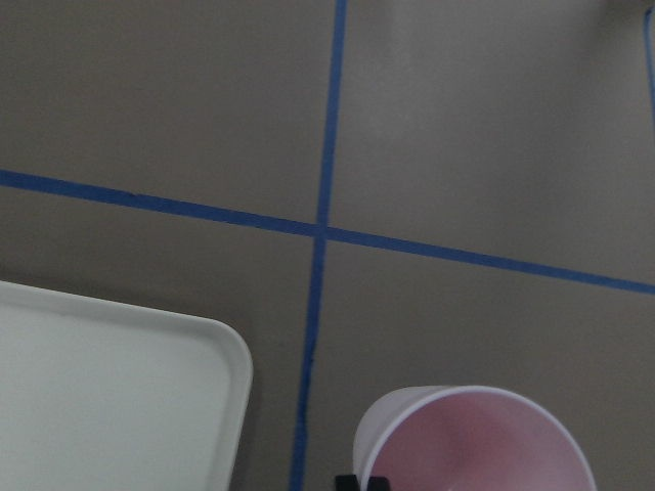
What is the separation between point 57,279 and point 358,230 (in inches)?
8.68

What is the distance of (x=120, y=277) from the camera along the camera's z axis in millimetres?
313

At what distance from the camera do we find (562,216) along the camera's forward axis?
0.48m

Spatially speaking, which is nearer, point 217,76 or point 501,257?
point 217,76

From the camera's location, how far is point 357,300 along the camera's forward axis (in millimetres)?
383

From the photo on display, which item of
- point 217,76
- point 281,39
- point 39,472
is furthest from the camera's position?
point 281,39

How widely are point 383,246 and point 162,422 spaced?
0.21 metres

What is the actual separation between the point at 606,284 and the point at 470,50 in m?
0.28

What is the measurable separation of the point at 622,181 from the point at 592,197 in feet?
0.18

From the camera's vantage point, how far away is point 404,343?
0.39 metres

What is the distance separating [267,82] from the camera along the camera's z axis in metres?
0.39

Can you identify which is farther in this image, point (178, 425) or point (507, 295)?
point (507, 295)

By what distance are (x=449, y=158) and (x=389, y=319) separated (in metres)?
0.17

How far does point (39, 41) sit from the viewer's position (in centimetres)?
32.0

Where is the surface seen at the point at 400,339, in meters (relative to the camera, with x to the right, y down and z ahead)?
(0.060, 0.075, 0.393)

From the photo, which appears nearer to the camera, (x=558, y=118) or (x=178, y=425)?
(x=178, y=425)

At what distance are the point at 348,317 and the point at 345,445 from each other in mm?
95

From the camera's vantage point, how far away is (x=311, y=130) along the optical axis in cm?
39.6

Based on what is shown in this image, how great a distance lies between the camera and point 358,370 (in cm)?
37.2

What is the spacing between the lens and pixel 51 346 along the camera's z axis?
0.29 meters

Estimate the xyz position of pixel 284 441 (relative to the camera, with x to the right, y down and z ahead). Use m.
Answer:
(-0.031, 0.137, 0.338)

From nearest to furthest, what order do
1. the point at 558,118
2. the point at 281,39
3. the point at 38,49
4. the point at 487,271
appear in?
the point at 38,49
the point at 281,39
the point at 487,271
the point at 558,118

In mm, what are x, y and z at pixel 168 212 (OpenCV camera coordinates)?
(-112, -25, 334)
